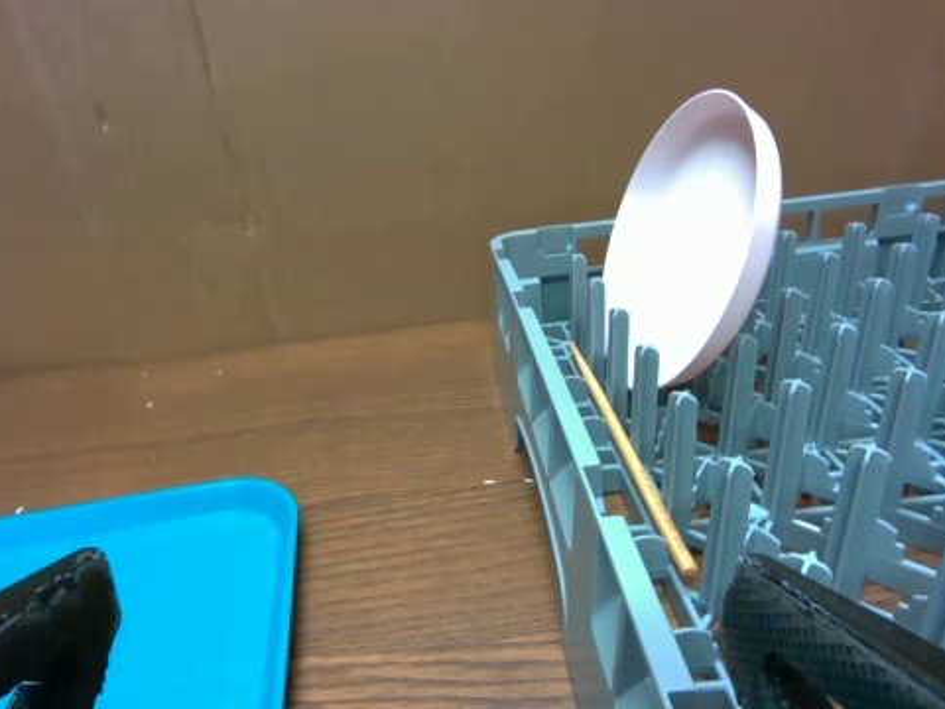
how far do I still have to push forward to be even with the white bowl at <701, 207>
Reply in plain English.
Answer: Something like 33.1 cm.
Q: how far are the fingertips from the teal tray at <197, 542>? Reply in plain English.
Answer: roughly 32.5 cm
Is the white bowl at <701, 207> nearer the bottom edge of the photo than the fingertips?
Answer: No.
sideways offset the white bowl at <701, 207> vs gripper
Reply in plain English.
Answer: I'd say 17.6 cm to the right.
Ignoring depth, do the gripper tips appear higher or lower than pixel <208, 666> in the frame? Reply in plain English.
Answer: The gripper tips are higher in the frame.
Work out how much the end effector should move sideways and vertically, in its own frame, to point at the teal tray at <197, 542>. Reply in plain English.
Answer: You'd move 13.3 cm to the left and 19.1 cm down.
